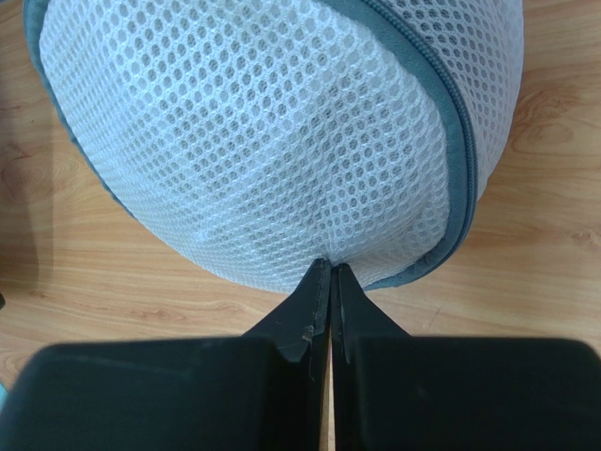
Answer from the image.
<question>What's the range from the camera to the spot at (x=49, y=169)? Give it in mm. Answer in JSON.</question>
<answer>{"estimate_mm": 356}</answer>
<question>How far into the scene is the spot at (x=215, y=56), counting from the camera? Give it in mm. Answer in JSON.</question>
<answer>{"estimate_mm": 97}</answer>
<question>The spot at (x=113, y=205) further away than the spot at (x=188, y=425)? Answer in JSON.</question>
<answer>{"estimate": true}</answer>
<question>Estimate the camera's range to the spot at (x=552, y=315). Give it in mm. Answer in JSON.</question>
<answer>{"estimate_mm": 170}</answer>
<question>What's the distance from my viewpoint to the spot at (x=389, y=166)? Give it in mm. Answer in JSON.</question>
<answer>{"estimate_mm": 102}</answer>
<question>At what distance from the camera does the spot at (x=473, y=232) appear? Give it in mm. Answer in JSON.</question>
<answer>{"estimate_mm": 186}</answer>
